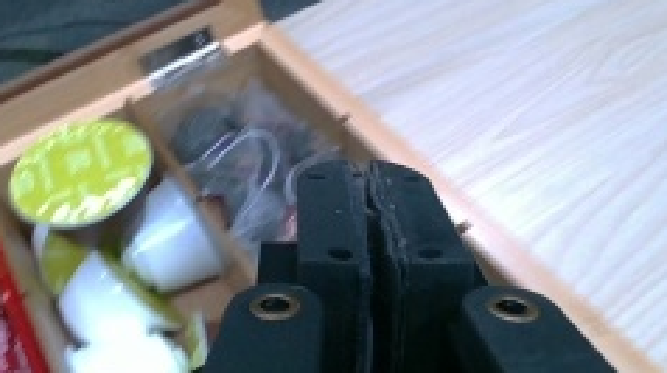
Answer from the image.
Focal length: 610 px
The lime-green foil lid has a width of 0.054 m.
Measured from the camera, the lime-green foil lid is 0.227 m away.
